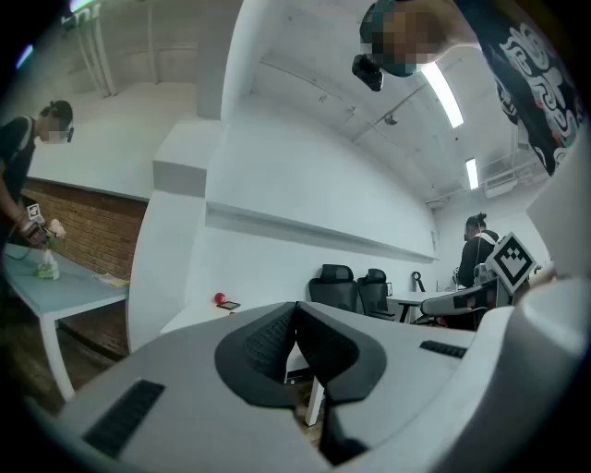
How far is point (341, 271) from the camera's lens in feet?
4.476

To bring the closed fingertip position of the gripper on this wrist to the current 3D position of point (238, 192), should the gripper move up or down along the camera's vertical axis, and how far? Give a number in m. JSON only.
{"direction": "up", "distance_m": 0.390}

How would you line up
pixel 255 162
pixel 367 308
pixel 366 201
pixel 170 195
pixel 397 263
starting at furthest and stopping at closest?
pixel 397 263 → pixel 366 201 → pixel 367 308 → pixel 255 162 → pixel 170 195

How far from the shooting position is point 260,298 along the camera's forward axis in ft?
3.609

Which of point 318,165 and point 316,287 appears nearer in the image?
point 316,287

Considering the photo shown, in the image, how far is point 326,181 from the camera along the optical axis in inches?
59.20

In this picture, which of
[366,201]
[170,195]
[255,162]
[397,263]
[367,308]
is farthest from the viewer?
[397,263]

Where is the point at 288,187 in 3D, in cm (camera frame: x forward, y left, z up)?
(125.9, 6.5, 44.5)

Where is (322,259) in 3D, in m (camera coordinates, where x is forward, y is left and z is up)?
(1.449, -0.287, -0.257)

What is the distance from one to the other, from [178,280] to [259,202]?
2.673 feet

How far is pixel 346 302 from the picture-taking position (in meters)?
1.283

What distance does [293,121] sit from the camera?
1.528 metres

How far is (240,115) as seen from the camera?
1.199 m

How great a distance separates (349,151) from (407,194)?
1996mm

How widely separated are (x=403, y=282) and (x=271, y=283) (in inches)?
95.27

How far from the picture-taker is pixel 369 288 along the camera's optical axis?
1.471 meters

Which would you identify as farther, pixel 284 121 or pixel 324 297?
pixel 284 121

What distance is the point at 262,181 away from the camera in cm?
115.3

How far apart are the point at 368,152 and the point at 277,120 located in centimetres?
180.4

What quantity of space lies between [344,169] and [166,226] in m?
2.001

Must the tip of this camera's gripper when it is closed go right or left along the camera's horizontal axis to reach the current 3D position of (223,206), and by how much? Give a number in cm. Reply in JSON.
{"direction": "left", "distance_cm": 56.6}

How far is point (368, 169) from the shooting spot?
80.67 inches

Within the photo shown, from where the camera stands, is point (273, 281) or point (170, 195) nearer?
point (170, 195)

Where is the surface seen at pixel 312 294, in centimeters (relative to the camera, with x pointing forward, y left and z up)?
(124.0, -15.9, -55.4)

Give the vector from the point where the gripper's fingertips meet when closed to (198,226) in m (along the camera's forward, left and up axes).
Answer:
(0.747, 0.684, 0.110)

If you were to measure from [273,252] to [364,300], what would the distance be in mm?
1118

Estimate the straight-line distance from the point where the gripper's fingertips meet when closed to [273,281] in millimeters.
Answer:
1147
